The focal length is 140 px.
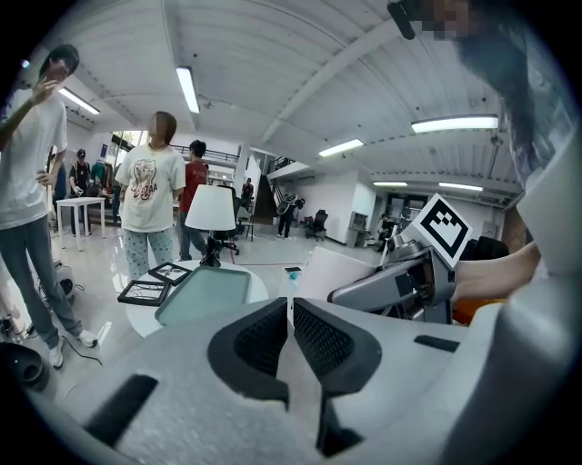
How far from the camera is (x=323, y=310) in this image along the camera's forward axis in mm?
83

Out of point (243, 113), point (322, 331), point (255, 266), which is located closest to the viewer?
point (322, 331)

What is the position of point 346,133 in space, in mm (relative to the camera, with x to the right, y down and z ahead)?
(1230, -2182, 2548)

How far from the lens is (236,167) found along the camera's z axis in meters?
3.369

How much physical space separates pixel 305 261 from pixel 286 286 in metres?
1.621

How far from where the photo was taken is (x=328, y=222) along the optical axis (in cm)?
509.0

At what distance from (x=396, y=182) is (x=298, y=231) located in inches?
144.76

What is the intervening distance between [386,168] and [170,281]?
5.222 meters

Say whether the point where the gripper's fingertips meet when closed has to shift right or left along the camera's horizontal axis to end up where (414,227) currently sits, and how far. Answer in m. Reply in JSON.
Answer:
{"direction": "right", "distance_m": 0.121}

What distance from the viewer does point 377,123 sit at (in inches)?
74.05

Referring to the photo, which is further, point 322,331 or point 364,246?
point 364,246

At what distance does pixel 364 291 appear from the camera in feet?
0.359

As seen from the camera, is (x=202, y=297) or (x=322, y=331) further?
(x=202, y=297)

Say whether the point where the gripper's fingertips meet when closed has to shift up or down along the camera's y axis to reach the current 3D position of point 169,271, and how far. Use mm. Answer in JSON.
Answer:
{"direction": "down", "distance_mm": 104}

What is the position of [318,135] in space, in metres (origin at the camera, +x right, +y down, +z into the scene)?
(0.660, -2.339, 2.901)

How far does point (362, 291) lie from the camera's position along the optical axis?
0.110 m

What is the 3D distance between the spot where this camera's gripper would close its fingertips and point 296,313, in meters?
0.016

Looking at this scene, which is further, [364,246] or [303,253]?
[364,246]

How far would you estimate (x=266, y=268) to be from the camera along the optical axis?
208.6 centimetres

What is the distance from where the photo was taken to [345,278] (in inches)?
5.05

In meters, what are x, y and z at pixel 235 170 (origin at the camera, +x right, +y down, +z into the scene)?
(-1.535, -1.684, 3.405)

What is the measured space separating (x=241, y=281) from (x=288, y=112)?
9.474ft

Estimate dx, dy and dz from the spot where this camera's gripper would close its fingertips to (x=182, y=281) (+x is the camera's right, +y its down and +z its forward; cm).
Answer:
(-41.4, 13.0, 30.7)

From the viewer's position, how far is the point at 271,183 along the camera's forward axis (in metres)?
5.720

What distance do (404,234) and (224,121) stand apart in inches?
161.05

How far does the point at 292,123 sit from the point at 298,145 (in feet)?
3.558

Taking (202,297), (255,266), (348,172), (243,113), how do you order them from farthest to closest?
(348,172), (243,113), (255,266), (202,297)
